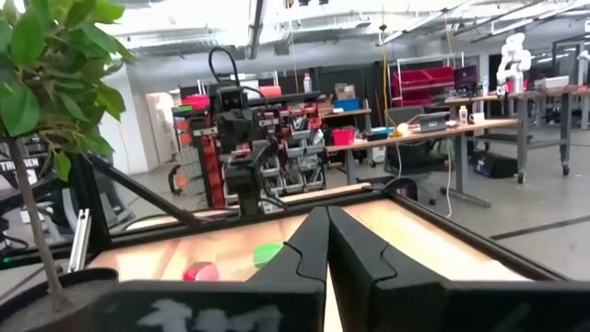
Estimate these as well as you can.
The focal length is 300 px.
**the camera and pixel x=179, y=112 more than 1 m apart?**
yes

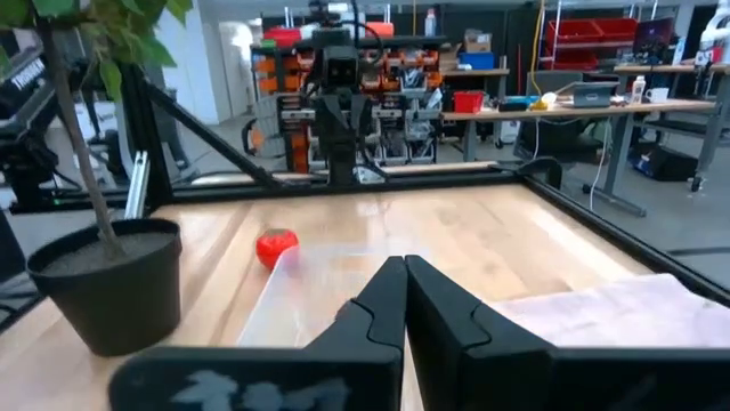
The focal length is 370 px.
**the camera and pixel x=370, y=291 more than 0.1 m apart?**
no

